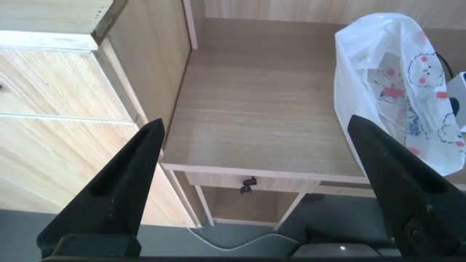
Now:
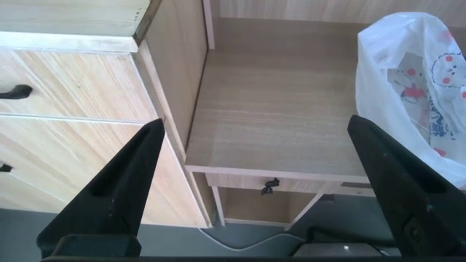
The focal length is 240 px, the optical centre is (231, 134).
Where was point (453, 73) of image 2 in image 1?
[428, 73]
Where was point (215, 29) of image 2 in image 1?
[198, 29]
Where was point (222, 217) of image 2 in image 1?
[210, 217]
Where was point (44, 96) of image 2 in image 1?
[14, 93]
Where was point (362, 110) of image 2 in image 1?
[339, 110]
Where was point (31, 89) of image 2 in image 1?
[1, 87]
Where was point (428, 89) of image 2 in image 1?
[405, 89]
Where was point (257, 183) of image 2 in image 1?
[236, 182]
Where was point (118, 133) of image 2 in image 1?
[92, 131]
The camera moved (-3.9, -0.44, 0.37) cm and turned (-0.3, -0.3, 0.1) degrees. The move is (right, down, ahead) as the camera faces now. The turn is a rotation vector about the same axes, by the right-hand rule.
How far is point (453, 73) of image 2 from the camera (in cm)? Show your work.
Same point in image 1: (428, 73)
Lens distortion: small
With the camera's turn undone = (428, 73) rotated by (0.3, 0.3, -0.1) degrees = (430, 71)
Parallax in x = 430 − 453 = -23 px
Pixels from centre = 430 − 231 = 199 px
Depth = (focal length × move right − pixels from centre × move ahead) ÷ parallax = (240 × (-3.9) − 199 × 0.37) ÷ (-23) = (-936 − 73.63) ÷ (-23) = -1009.63 ÷ (-23) = 43.9 cm
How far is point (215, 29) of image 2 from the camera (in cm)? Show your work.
Same point in image 1: (198, 29)
Lens distortion: small
With the camera's turn undone = (198, 29) rotated by (0.3, 0.3, -0.1) degrees = (199, 28)
Parallax in x = 199 − 215 = -16 px
Pixels from centre = 199 − 231 = -32 px
Depth = (focal length × move right − pixels from centre × move ahead) ÷ parallax = (240 × (-3.9) − (-32) × 0.37) ÷ (-16) = (-936 − (-11.84)) ÷ (-16) = -924.16 ÷ (-16) = 57.8 cm
